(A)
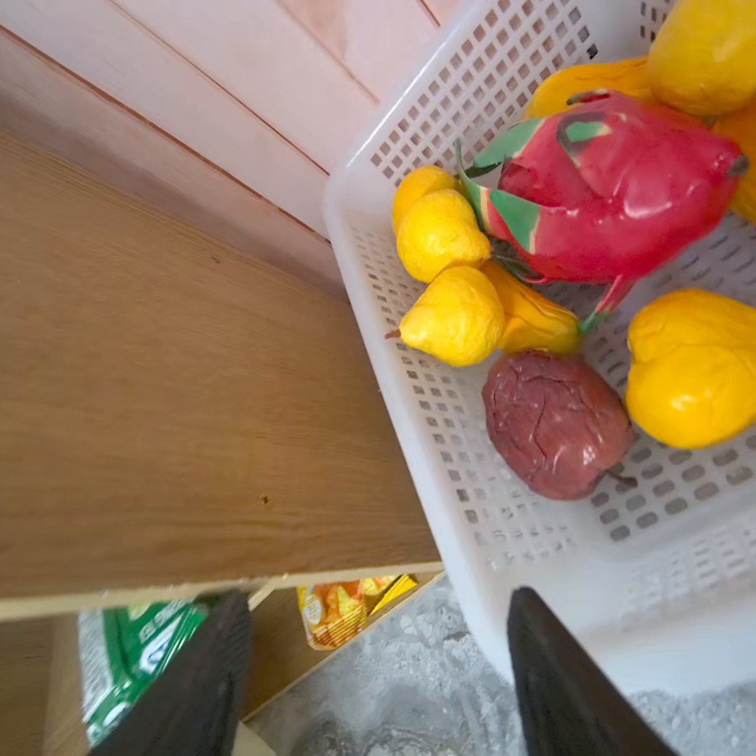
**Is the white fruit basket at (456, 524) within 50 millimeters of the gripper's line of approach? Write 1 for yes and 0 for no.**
0

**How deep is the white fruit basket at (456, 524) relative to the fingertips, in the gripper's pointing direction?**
84 millimeters

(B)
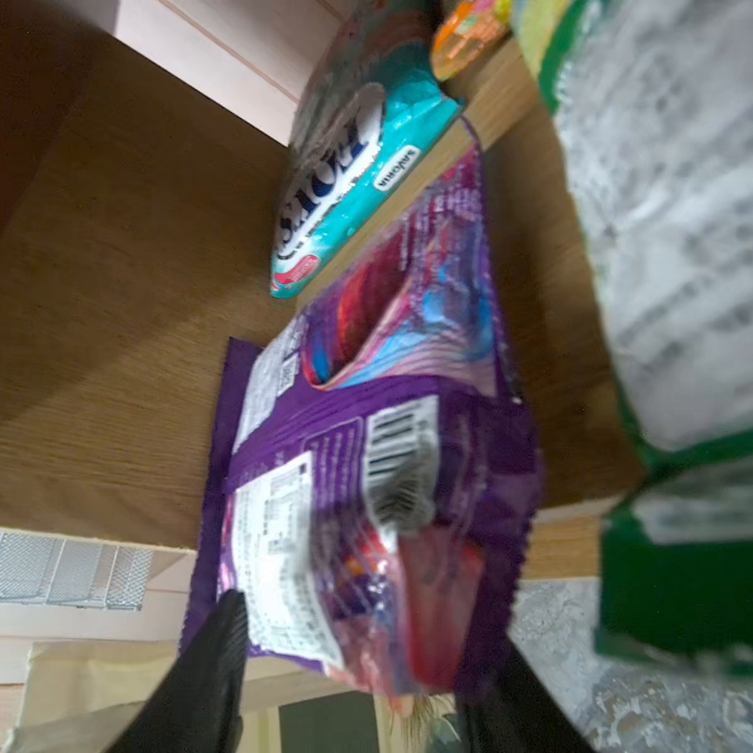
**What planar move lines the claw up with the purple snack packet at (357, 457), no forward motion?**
right 4 millimeters; up 32 millimeters

